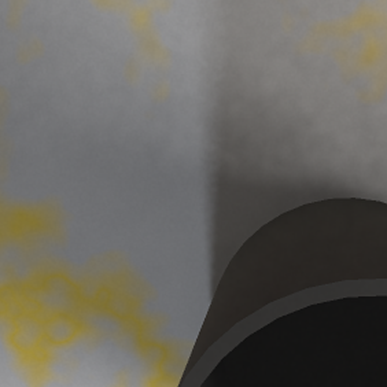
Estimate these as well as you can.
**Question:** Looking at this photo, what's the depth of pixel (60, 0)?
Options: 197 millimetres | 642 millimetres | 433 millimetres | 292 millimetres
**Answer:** 197 millimetres

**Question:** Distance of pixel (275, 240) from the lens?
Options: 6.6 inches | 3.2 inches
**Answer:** 6.6 inches

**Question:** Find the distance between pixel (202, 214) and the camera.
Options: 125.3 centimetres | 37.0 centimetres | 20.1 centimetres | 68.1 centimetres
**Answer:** 20.1 centimetres

